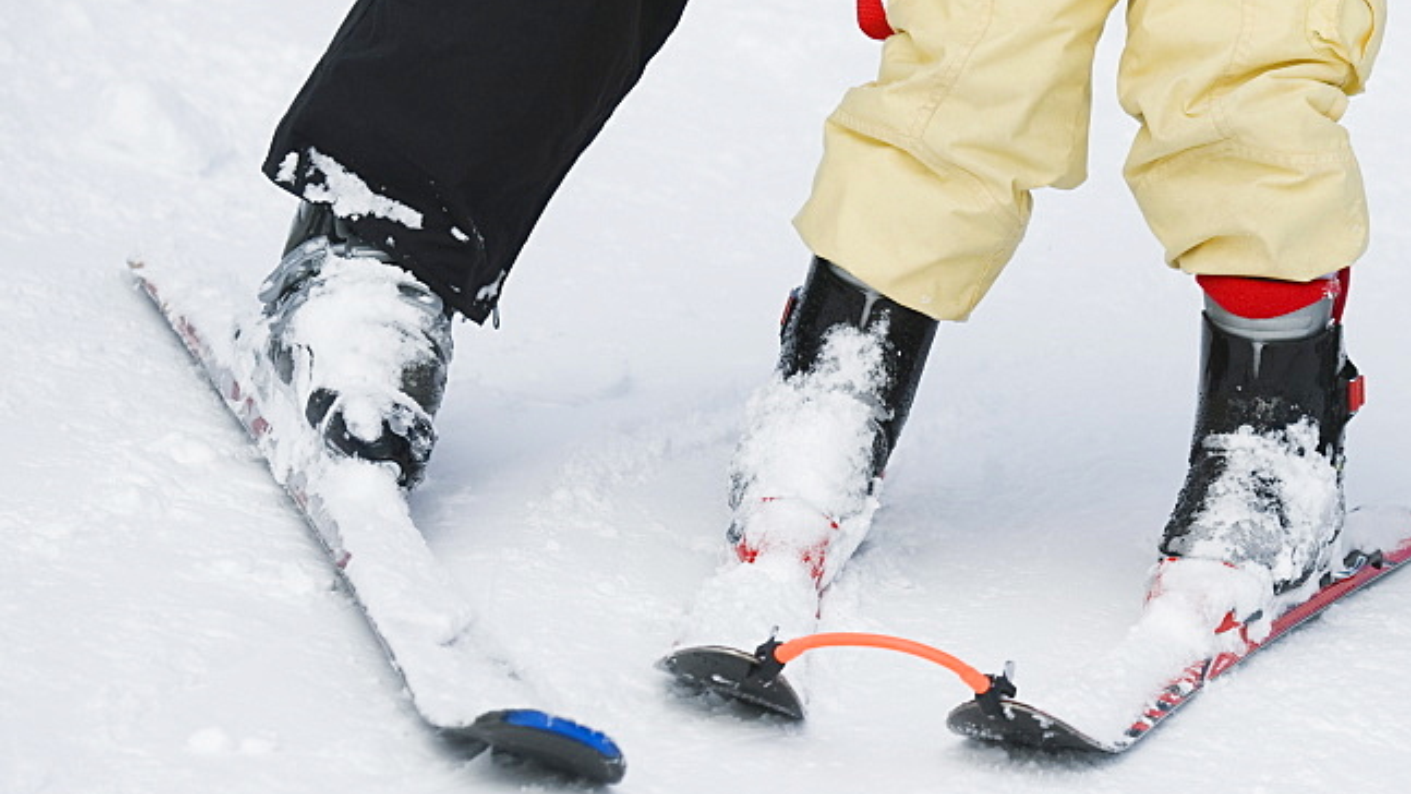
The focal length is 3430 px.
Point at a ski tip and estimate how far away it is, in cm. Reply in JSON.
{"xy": [1023, 727], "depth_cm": 289.1}
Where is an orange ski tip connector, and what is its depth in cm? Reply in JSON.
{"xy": [890, 646], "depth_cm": 288.2}
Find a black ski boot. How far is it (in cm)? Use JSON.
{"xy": [827, 422], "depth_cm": 327.0}
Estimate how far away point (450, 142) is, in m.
3.296
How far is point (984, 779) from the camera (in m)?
2.869
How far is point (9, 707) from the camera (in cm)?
268.5
